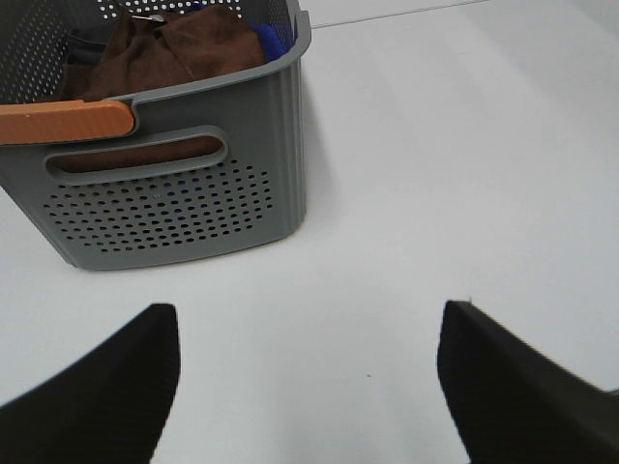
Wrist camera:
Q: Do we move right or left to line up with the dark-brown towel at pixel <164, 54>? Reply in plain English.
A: With the gripper as reference, the dark-brown towel at pixel <164, 54> sits to the left.
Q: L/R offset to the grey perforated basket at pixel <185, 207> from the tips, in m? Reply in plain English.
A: The sideways correction needed to align the end effector with the grey perforated basket at pixel <185, 207> is 0.093 m left.
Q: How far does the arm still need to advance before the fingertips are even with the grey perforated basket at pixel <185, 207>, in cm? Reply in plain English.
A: The forward distance from the fingertips along the gripper's axis to the grey perforated basket at pixel <185, 207> is 25.1 cm.
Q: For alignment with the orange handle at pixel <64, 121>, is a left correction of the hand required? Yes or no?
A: yes
